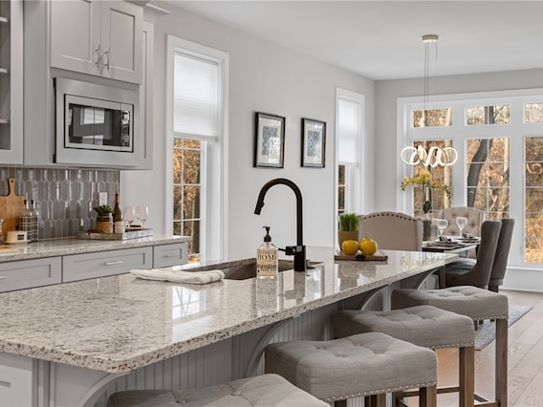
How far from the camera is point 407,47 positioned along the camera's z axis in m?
6.60

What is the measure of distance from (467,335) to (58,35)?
2.78m

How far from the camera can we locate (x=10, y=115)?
365cm

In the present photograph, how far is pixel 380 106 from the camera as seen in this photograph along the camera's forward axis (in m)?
8.72

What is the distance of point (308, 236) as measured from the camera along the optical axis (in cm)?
711

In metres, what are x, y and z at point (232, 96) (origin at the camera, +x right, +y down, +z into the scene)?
(-0.35, -0.98, 5.84)

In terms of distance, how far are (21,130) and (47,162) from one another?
23 centimetres

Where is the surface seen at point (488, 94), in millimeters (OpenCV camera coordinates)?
(2693, -1362, 7976)

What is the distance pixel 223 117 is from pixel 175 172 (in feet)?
2.35

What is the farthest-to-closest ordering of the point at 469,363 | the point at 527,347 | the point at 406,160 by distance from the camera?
the point at 406,160, the point at 527,347, the point at 469,363

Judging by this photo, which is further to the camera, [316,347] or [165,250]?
[165,250]

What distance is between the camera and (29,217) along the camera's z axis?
12.8 feet

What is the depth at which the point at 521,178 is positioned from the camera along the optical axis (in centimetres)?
785

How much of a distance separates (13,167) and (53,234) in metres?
0.53

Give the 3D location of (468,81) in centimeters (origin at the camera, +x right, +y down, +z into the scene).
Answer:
(249, -154, 810)

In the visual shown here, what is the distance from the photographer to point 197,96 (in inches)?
215

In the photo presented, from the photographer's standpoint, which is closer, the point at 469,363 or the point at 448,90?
the point at 469,363

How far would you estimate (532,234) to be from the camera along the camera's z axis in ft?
25.7

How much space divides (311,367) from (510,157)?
22.2 feet

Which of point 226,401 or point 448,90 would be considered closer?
point 226,401

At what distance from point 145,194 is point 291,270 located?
2.56 m

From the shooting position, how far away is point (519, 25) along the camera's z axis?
5684 millimetres

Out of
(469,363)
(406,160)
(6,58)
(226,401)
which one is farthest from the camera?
(406,160)
